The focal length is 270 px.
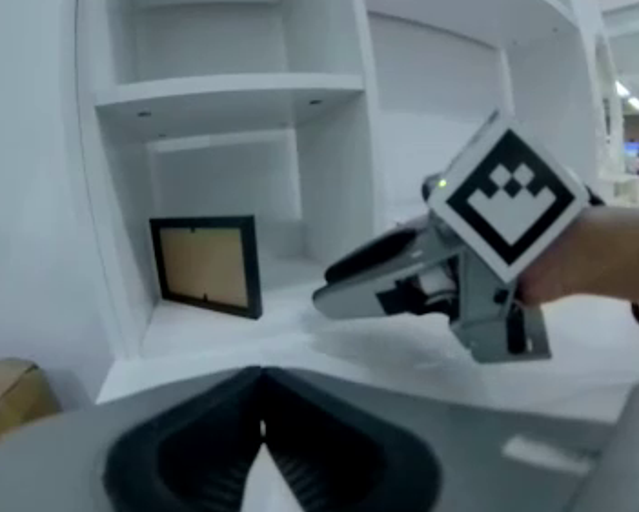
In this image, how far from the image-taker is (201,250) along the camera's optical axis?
0.295 metres

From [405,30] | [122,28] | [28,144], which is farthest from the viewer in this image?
[405,30]

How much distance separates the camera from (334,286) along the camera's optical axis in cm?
22.6

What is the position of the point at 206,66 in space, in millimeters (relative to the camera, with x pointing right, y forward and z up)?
(-174, 372, 321)

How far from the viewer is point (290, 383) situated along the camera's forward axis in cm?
9.4

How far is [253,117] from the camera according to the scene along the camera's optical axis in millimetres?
324

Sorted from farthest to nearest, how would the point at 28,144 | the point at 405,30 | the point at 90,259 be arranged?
the point at 405,30 > the point at 28,144 > the point at 90,259

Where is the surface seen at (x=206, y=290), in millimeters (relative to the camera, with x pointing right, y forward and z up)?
(-133, 310, -44)

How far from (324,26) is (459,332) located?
360mm

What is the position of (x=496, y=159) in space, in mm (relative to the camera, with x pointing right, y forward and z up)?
(89, 127, 45)

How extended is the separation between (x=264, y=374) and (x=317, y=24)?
40.2 centimetres

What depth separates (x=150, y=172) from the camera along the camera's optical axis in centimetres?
36.8

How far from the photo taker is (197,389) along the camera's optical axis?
0.262 ft

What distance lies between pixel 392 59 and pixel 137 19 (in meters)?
0.510

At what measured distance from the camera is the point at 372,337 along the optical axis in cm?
29.0

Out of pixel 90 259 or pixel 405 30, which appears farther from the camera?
pixel 405 30

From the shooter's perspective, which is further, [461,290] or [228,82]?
[228,82]

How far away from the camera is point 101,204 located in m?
0.184

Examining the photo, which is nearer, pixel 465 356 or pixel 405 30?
pixel 465 356

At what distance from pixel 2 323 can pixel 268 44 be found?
30.08 inches

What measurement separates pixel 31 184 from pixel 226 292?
411mm

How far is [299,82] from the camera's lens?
0.750ft

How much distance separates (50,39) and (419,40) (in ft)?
2.523
